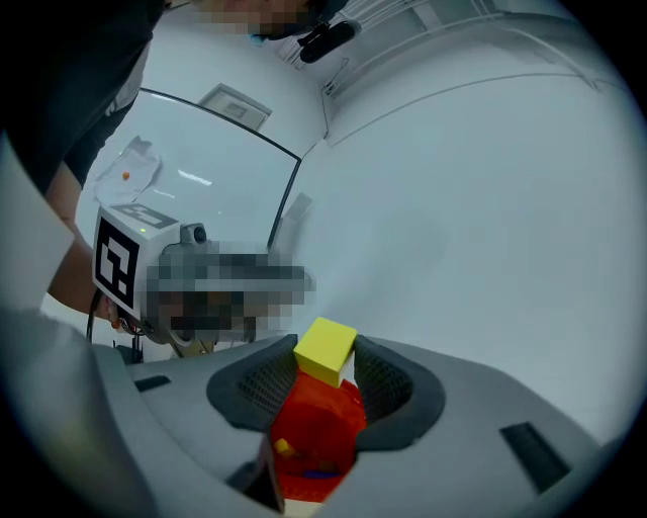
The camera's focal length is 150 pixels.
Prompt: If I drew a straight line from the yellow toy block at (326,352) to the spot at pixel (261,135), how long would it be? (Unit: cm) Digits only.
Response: 85.9

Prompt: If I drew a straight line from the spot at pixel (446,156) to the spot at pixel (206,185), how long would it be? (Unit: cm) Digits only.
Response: 87.8

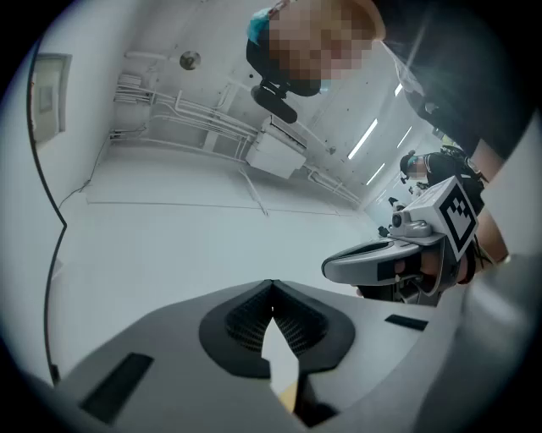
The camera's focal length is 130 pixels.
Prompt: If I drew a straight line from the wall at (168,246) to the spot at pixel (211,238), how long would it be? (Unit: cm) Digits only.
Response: 28.8

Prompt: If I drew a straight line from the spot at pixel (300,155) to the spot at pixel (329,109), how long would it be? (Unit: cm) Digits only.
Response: 143.0

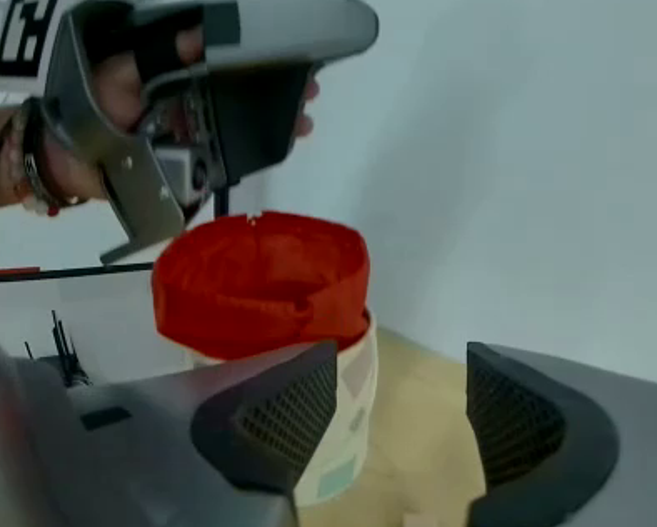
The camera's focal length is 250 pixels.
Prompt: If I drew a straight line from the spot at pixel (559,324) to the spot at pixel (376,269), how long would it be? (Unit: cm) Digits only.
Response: 37.3

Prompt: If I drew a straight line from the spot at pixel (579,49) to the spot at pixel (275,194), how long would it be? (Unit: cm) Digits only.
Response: 89.8

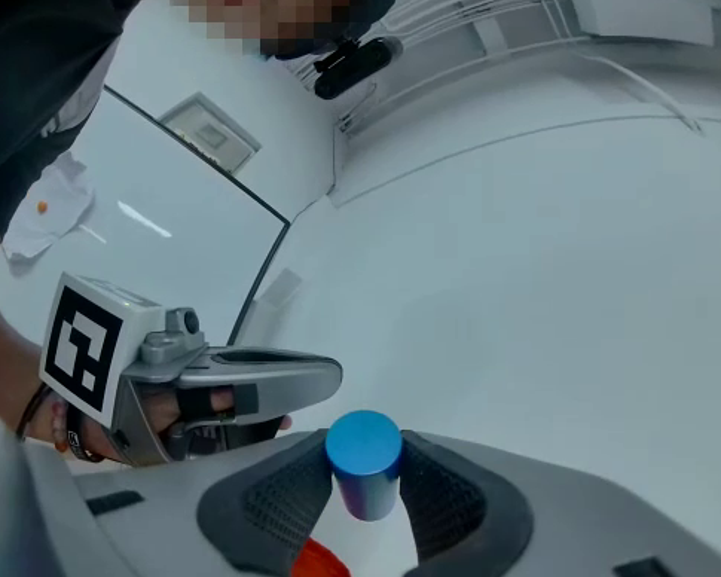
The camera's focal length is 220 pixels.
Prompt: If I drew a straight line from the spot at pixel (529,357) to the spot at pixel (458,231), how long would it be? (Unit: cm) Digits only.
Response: 39.0

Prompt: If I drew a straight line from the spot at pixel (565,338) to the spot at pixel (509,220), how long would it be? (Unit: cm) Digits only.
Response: 33.1

